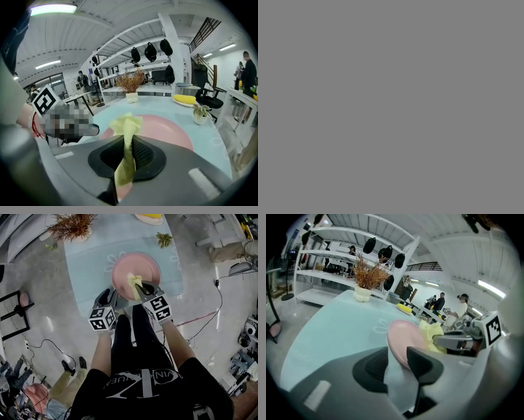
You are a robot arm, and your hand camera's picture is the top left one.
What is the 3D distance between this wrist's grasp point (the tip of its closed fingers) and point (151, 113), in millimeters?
234

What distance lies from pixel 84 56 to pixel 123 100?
3.91 meters

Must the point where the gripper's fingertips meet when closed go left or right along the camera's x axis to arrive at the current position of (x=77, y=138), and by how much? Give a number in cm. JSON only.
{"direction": "left", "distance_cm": 14.3}

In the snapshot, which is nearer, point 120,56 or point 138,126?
point 138,126

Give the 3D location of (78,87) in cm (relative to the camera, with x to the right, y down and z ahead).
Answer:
(-307.4, -100.5, 298.8)

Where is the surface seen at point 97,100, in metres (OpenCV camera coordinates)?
(-1.619, -0.189, 2.927)

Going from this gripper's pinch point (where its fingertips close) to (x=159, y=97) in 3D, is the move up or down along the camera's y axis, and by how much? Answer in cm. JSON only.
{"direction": "up", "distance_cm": 10.9}

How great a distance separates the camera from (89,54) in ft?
7.57

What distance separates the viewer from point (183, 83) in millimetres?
741

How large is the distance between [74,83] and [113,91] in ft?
10.75

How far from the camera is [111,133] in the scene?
19.5 cm

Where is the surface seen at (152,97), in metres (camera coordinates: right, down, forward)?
(0.213, -0.062, 0.524)

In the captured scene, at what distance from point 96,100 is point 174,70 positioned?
125.02 inches

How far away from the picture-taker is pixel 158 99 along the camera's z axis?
0.47 m

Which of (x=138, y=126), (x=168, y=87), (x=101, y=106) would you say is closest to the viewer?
(x=138, y=126)

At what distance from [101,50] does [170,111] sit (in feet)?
6.68

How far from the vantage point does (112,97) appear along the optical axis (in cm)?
255.2

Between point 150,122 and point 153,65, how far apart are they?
3.156 ft

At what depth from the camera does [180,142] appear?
0.11m

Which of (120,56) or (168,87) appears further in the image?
(120,56)

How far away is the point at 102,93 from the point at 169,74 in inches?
73.95

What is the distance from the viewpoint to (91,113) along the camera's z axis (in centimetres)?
149.1

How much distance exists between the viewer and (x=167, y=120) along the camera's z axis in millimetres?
190

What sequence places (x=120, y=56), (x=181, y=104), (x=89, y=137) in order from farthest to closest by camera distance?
(x=120, y=56), (x=181, y=104), (x=89, y=137)

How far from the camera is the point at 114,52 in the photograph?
5.185ft

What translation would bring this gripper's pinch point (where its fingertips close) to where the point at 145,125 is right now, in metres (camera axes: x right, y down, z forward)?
(0.069, 0.028, 0.113)

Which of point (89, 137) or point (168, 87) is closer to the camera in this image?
point (89, 137)
